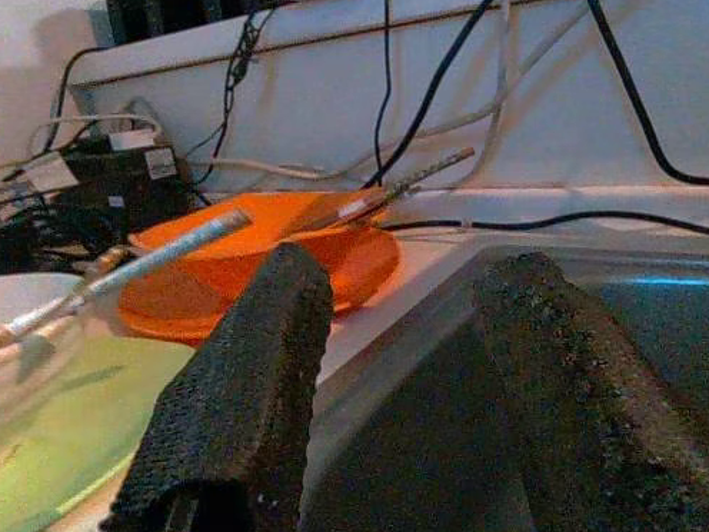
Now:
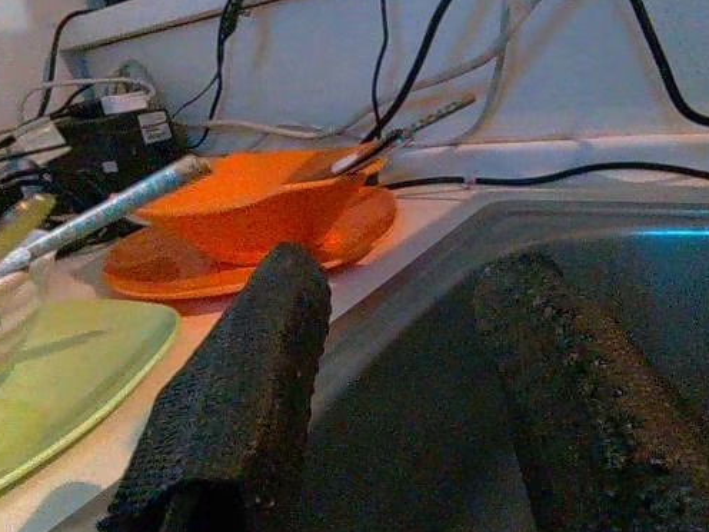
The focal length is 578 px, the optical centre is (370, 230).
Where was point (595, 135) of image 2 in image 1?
[584, 184]
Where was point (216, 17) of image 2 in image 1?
[224, 61]
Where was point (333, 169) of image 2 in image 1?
[340, 215]
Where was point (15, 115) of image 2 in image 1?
[22, 148]
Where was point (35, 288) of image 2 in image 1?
[80, 330]
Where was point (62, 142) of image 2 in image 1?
[69, 176]
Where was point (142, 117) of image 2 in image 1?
[149, 154]
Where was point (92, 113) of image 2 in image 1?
[100, 149]
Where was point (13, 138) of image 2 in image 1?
[22, 171]
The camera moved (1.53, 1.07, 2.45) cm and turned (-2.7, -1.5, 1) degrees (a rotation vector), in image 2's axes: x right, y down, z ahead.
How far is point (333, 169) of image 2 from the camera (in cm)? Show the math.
Same point in image 1: (340, 215)
Lens distortion: small
Without the rotation = (340, 215) rotated by (2.7, 1.5, -1) degrees = (355, 188)
Disparity in x = 355 - 333 = 22 px
Pixels from centre = 355 - 370 = -15 px
Depth = (focal length × move right - pixels from centre × move ahead) / disparity = (578 × 1.53 - (-15) × 2.45) / 22 = (884.34 - (-36.75)) / 22 = 921.09 / 22 = 41.9 cm
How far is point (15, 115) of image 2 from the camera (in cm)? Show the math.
Same point in image 1: (22, 148)
Lens distortion: small
Without the rotation = (22, 148) rotated by (2.7, 1.5, -1) degrees = (38, 127)
Disparity in x = 38 - 15 = 23 px
Pixels from centre = 38 - 370 = -332 px
Depth = (focal length × move right - pixels from centre × move ahead) / disparity = (578 × 1.53 - (-332) × 2.45) / 23 = (884.34 - (-813.4)) / 23 = 1697.74 / 23 = 73.8 cm
